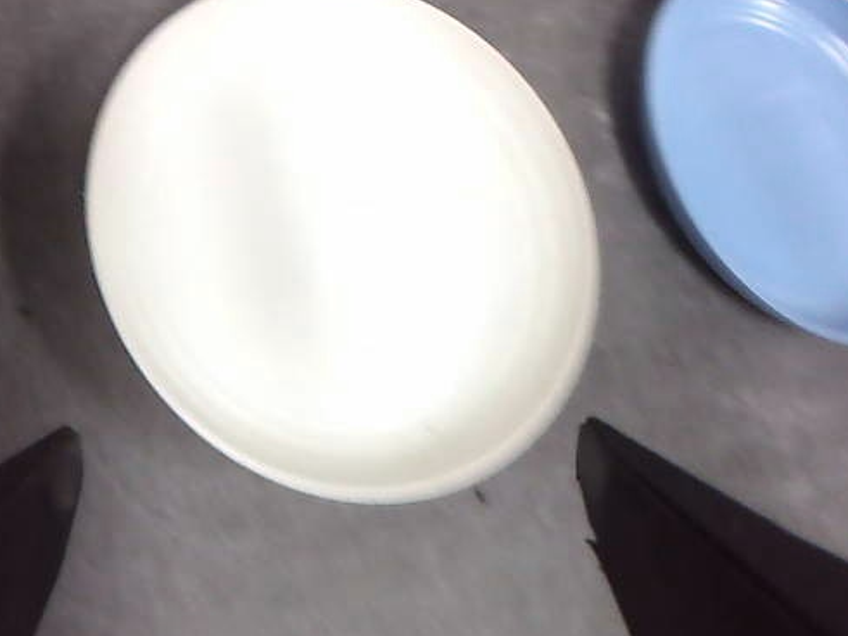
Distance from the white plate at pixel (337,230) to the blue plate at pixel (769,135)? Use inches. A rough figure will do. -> Approximately 10 in
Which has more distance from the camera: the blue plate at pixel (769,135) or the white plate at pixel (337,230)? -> The blue plate
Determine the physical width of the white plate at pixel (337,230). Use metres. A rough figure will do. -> Approximately 0.21 m
